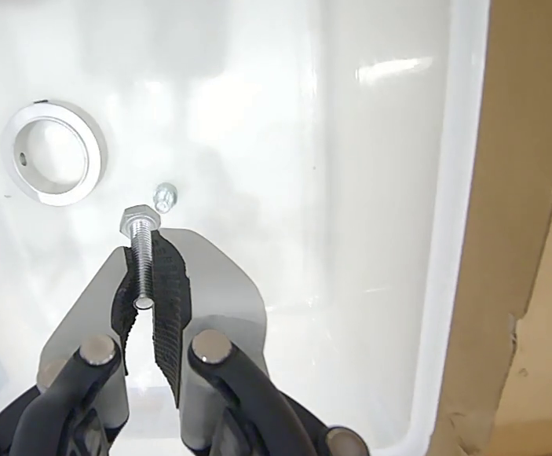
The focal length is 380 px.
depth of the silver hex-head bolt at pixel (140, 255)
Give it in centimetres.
The depth is 11.8 centimetres.
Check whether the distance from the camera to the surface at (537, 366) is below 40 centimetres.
yes
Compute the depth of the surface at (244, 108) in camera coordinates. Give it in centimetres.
Roughly 18.2 centimetres from the viewpoint.
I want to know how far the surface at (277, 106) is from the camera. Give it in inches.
It's about 7.3 inches away.
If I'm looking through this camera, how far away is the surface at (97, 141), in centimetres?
Maybe 17.3 centimetres.
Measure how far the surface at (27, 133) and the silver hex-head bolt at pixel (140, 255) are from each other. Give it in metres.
roughly 0.109 metres
